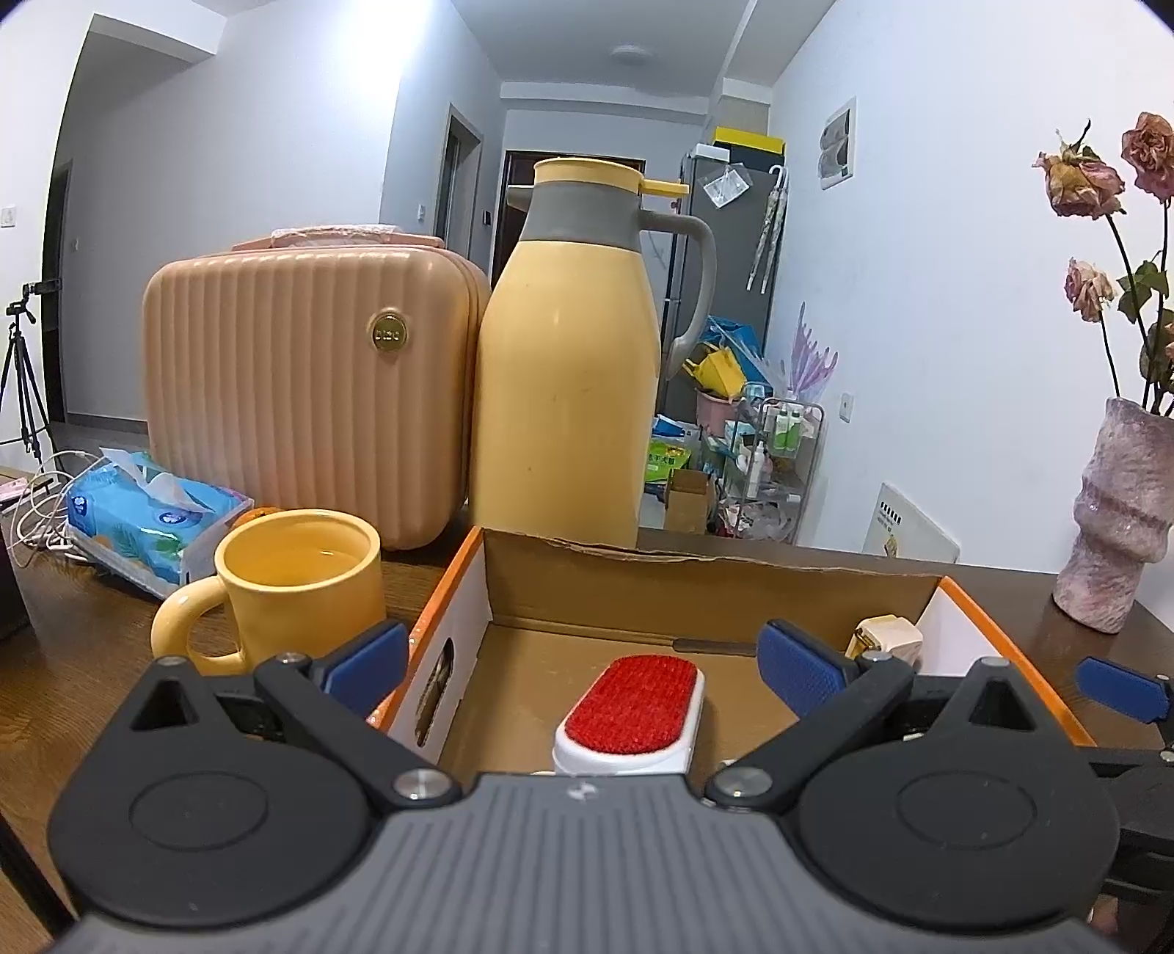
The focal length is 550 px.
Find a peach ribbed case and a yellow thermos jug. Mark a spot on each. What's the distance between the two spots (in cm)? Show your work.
Peach ribbed case: at (308, 382), depth ≈ 35.7 cm
Yellow thermos jug: at (565, 382), depth ≈ 36.2 cm
Difference in the image plane ≈ 18.7 cm
Depth difference = 36.2 − 35.7 = 0.5 cm
Distance = √(difference in the image plane² + depth difference²) = √(18.7² + 0.5²) = 18.7 cm
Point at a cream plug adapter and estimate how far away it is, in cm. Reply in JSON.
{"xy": [885, 637], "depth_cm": 30.3}
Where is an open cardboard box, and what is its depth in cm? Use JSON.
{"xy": [704, 583], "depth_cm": 33.4}
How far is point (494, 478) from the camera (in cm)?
39.2
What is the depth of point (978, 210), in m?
0.905
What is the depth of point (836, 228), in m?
1.804
